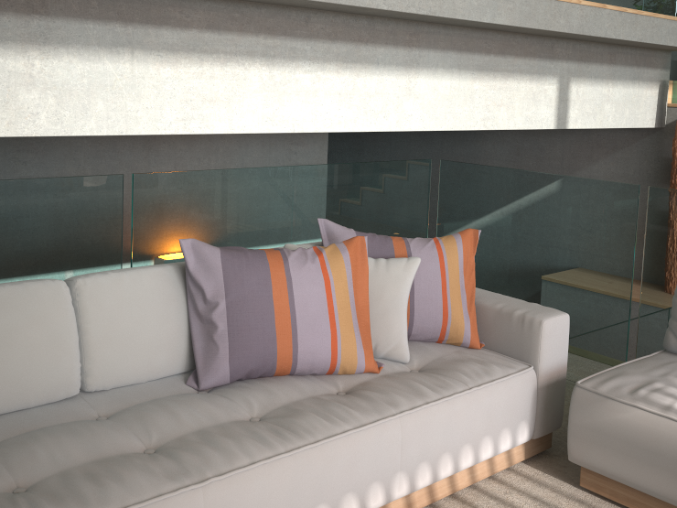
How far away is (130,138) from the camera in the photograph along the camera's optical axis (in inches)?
195

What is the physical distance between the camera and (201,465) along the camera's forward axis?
2238mm

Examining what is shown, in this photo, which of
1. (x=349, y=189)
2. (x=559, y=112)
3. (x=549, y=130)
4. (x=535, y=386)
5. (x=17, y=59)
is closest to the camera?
(x=17, y=59)

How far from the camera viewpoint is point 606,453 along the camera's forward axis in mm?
2936

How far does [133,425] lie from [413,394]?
0.93 metres

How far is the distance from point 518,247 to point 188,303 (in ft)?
8.04

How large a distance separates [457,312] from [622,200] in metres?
1.50

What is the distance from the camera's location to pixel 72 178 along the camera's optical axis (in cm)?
354

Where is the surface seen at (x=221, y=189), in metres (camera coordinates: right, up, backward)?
(-0.59, 0.33, -4.10)

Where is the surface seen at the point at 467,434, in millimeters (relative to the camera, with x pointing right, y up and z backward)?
(447, -617, -2908)

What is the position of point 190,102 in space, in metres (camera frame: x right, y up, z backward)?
(-0.61, 0.63, -3.29)

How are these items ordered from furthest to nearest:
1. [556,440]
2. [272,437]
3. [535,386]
[556,440] > [535,386] > [272,437]

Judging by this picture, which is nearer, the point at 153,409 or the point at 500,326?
the point at 153,409

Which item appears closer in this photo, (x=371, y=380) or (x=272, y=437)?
(x=272, y=437)

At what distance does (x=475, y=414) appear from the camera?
2921mm

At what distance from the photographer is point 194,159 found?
17.4 ft

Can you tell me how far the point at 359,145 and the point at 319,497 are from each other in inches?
252

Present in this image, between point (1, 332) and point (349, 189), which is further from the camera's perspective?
point (349, 189)

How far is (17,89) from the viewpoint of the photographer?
2806 mm

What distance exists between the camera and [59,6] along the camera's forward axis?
284 centimetres

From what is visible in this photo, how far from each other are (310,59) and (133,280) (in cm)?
143

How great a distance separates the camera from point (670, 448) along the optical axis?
2.76 meters

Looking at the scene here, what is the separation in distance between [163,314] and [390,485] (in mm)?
952
